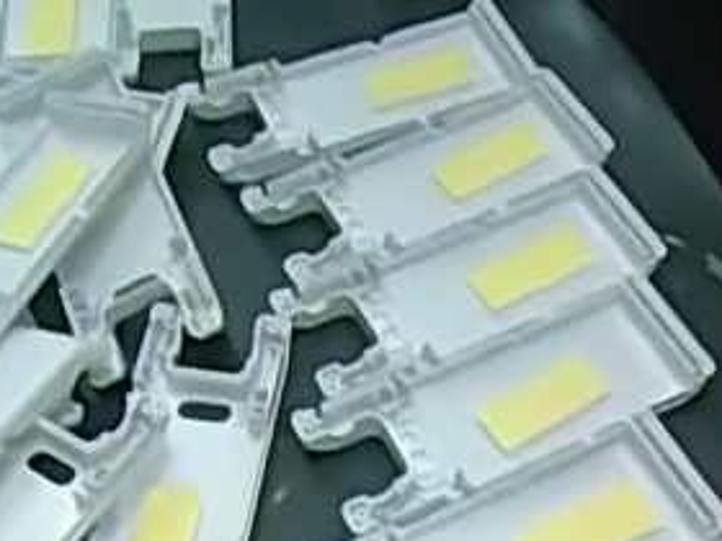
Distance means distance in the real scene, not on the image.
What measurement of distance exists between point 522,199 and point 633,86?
49 millimetres

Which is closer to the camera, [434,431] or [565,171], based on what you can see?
[434,431]

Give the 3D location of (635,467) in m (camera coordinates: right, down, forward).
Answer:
(0.069, 0.050, 0.392)

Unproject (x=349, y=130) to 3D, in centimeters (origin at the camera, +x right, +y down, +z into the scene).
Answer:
(-0.4, -4.3, 46.6)

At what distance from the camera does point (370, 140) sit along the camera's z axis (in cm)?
46.5

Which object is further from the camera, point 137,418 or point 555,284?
point 555,284

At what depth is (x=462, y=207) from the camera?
450mm

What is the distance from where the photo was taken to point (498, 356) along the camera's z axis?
0.417 m

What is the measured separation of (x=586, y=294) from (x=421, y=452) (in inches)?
2.67

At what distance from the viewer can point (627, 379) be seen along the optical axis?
40.9cm

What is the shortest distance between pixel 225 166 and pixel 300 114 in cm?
3.2

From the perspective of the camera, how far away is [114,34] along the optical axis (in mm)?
502

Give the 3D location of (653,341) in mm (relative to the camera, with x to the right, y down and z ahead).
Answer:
(78, 19, 412)

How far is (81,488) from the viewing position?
37.5 cm

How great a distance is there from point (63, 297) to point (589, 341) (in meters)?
0.145

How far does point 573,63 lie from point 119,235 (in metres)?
0.148

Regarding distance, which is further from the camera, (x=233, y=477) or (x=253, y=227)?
(x=253, y=227)

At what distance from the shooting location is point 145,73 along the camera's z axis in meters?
0.497

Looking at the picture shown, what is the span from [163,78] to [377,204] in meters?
0.092

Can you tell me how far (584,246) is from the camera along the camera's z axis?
0.439 m

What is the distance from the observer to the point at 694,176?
440 millimetres
